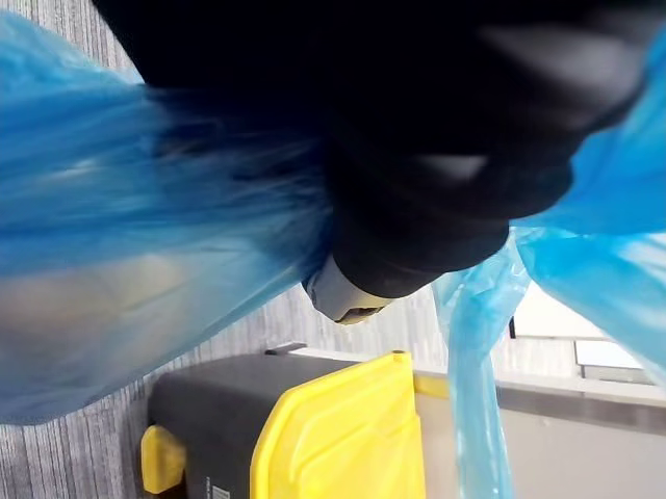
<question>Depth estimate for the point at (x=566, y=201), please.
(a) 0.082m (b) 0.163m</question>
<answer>(a) 0.082m</answer>
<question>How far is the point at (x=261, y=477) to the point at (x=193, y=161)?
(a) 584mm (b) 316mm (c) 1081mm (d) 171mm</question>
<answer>(b) 316mm</answer>
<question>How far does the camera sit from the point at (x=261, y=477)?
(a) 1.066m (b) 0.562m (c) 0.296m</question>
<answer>(c) 0.296m</answer>
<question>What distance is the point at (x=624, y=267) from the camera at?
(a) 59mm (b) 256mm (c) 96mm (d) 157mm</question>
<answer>(c) 96mm</answer>
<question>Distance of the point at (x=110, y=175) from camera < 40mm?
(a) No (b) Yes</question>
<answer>(a) No</answer>
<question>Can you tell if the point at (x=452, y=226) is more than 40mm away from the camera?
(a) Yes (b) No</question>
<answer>(a) Yes</answer>
